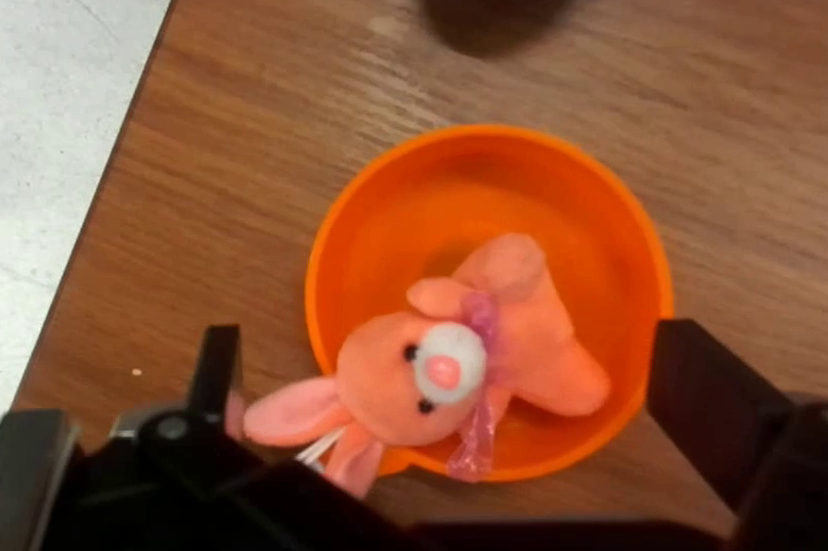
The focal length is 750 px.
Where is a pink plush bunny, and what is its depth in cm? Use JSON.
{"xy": [434, 362], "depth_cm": 16.9}
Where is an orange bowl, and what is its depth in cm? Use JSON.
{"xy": [475, 183], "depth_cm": 20.9}
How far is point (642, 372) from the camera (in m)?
0.192
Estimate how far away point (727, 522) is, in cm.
20.7
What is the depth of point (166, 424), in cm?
11.4
